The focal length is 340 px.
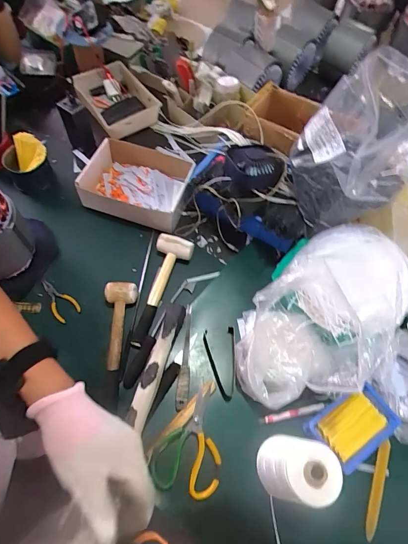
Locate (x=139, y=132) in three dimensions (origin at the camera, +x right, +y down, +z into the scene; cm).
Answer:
(-18.9, -40.7, 99.5)

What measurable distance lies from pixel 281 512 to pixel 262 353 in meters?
0.28

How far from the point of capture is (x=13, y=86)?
1018 millimetres

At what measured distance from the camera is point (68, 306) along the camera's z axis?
74.5cm

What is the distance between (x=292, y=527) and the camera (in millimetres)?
595

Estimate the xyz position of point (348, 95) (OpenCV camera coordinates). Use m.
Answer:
(0.273, -0.334, 0.645)

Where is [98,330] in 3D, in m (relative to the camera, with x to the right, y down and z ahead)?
(-0.226, 0.127, 0.730)

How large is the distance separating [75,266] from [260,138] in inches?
21.82

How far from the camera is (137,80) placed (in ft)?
3.45

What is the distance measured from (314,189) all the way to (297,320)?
26.9 cm

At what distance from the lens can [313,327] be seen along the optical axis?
663 millimetres

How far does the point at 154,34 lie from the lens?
116.8 cm

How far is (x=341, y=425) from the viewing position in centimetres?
62.4

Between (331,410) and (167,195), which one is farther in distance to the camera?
(167,195)

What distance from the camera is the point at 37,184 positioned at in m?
0.90

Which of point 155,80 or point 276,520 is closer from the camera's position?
point 276,520

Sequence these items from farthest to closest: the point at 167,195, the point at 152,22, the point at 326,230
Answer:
the point at 152,22, the point at 167,195, the point at 326,230

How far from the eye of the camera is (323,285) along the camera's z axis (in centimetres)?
49.4

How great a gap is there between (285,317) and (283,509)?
0.34 meters

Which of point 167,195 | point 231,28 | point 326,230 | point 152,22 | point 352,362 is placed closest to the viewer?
point 352,362

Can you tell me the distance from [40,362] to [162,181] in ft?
2.15

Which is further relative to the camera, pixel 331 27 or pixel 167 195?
pixel 331 27
